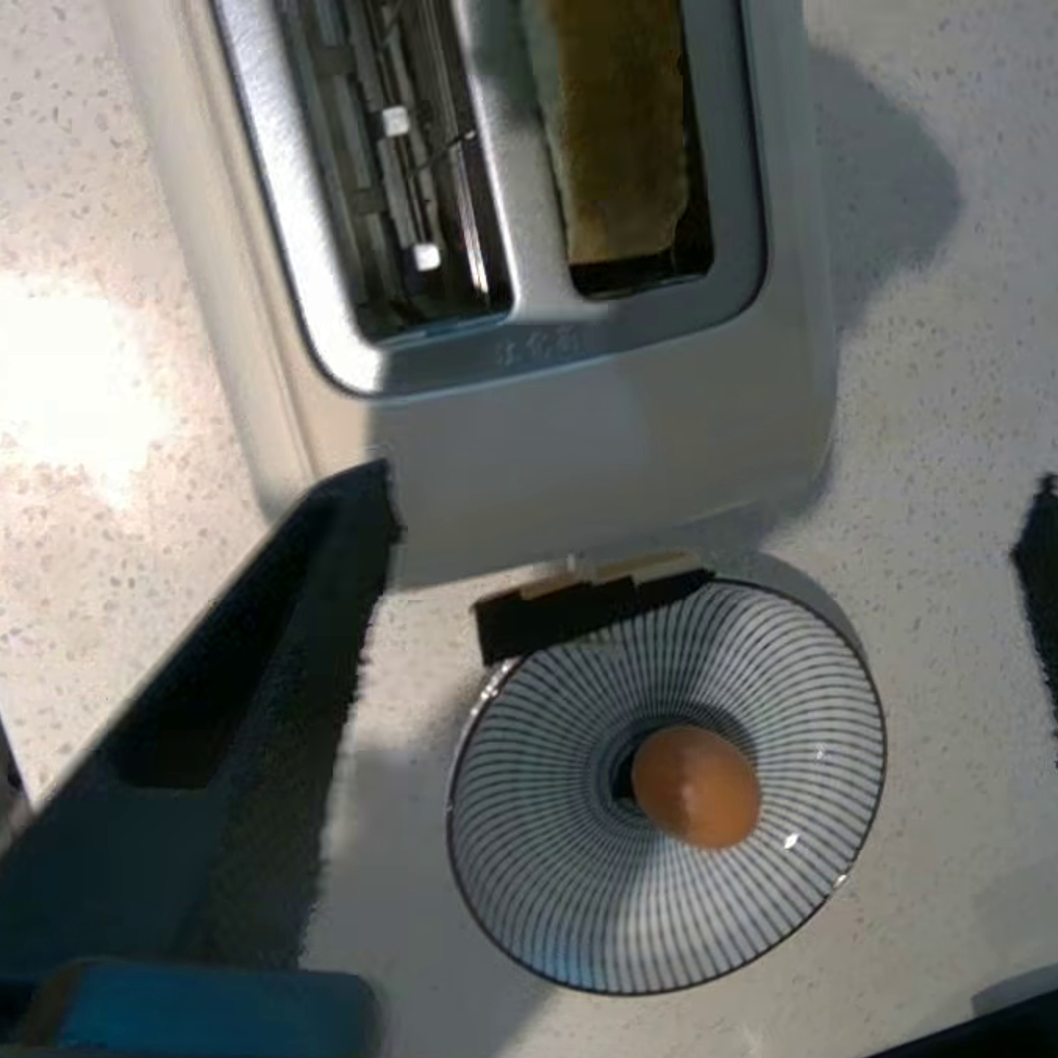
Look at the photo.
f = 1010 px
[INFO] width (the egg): 5.2 centimeters.
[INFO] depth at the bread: 17.9 centimeters.
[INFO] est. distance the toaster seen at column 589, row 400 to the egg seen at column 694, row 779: 21.4 centimeters.
